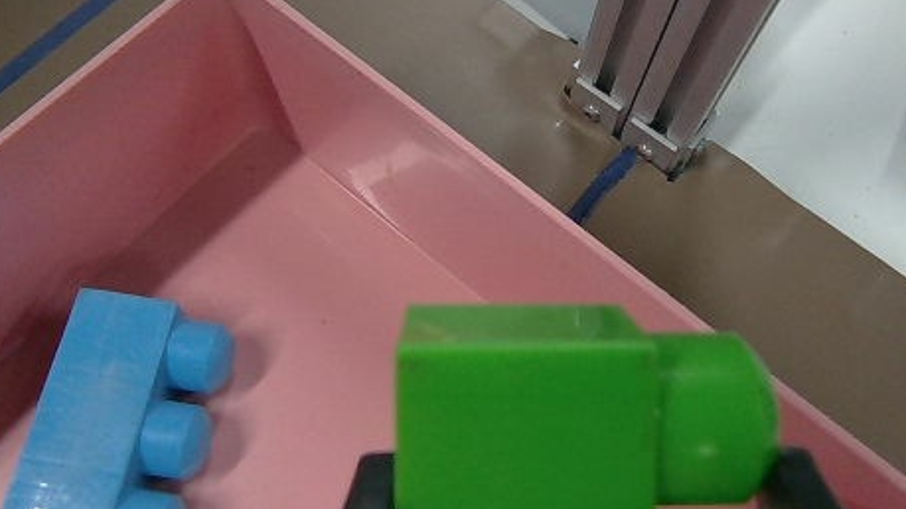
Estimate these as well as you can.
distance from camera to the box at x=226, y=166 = 40.2 cm
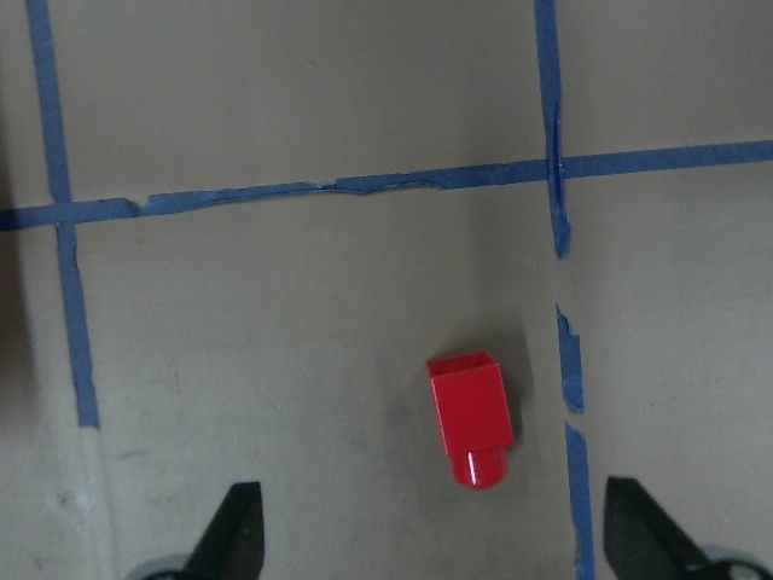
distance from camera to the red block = 24.3 cm
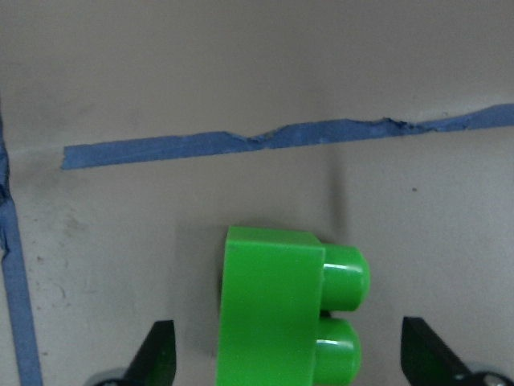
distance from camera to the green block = 13.8 cm
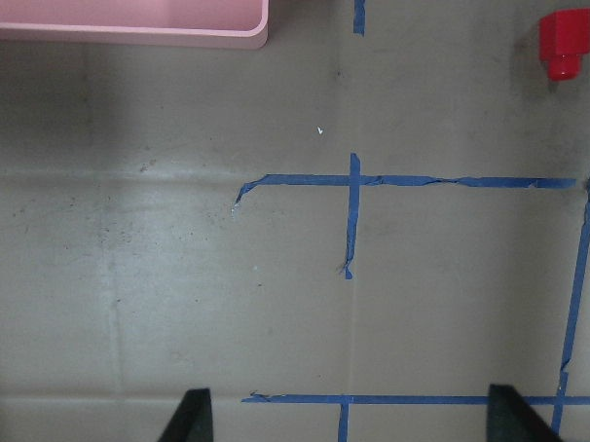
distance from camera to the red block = 39.0 cm
